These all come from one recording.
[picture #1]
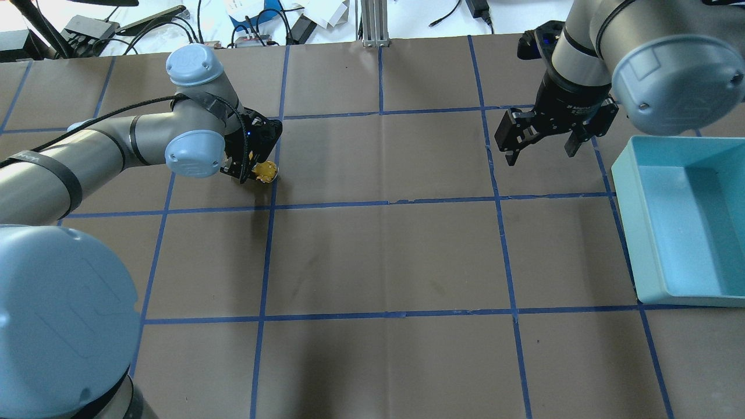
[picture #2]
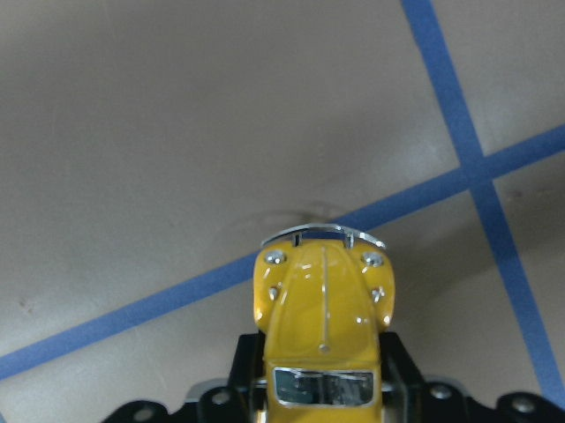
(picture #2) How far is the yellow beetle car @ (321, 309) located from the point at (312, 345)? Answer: Just about 1.2 cm.
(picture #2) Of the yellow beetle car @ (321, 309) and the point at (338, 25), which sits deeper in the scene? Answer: The point at (338, 25) lies farther out.
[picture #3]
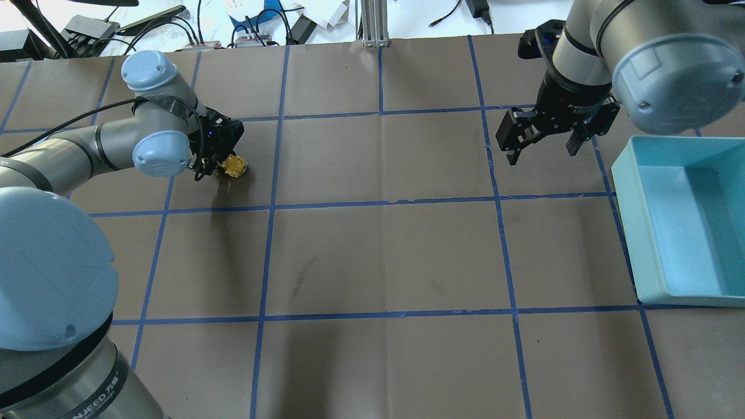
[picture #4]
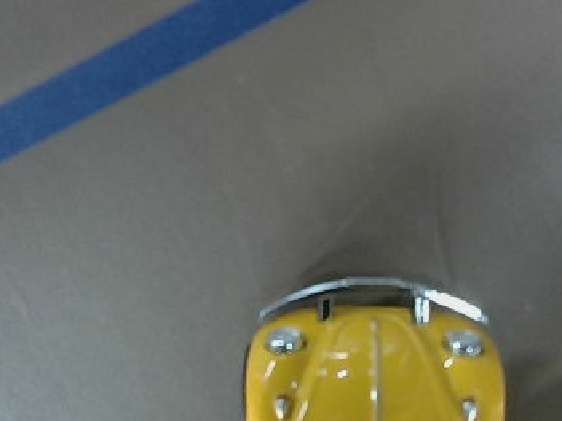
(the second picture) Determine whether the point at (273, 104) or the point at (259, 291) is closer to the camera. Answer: The point at (259, 291) is closer to the camera.
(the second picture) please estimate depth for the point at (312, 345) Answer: It's about 12.5 cm away.
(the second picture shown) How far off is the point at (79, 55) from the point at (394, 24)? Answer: Approximately 12.9 cm.
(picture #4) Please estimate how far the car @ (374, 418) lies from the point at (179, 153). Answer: That's roughly 7.1 cm.
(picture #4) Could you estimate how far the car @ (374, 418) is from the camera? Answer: Depth: 13.1 cm.
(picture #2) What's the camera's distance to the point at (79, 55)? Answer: Roughly 16.7 cm from the viewpoint.
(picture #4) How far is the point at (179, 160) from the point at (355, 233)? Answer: ~4.2 cm
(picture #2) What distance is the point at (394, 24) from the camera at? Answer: 16.4 cm or so.
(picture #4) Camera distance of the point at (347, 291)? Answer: The depth is 15.9 cm.
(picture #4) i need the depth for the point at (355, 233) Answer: Looks like 16.2 cm.
